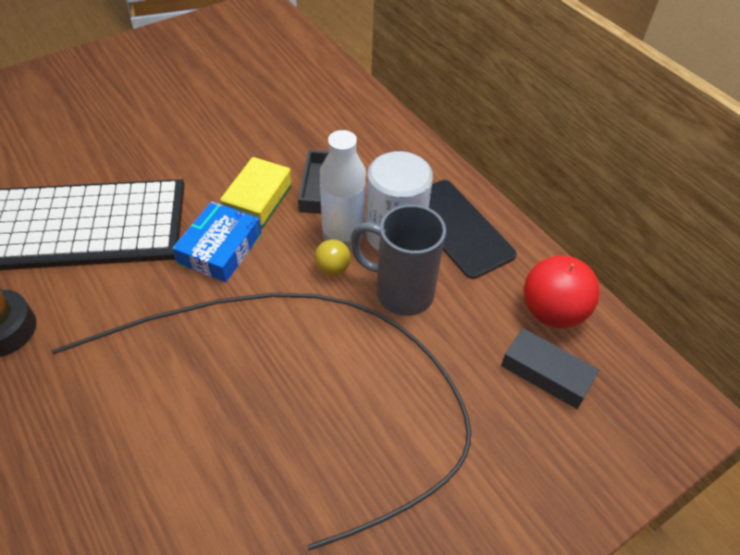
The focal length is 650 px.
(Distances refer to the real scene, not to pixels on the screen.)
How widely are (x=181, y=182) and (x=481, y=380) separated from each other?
46.3 cm

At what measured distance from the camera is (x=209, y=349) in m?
0.719

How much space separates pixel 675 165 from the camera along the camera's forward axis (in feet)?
2.985

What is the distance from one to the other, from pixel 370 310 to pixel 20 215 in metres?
0.452

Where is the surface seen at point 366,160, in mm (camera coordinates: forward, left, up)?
(914, 5, 164)

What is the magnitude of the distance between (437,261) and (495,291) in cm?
11.6

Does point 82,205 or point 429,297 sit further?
point 82,205

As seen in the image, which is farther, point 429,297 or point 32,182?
point 32,182

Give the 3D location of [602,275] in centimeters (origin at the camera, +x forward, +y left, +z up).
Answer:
(113.7, -40.5, 0.4)

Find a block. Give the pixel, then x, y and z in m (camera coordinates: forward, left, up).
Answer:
[549,368], at (0.686, -0.189, -0.096)

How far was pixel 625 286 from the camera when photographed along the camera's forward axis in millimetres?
1100

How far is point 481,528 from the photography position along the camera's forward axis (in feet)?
1.996

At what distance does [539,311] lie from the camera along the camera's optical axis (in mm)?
714

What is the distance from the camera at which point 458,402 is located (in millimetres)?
687

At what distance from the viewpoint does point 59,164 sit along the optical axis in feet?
2.930

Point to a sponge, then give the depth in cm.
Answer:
[258,190], 82.6 cm

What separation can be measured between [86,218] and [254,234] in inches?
8.29

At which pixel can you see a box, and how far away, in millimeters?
(217,241), 776 millimeters

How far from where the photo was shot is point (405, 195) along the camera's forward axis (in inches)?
28.48

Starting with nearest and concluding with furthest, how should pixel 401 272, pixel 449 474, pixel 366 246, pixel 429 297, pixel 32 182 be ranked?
pixel 449 474
pixel 401 272
pixel 429 297
pixel 366 246
pixel 32 182
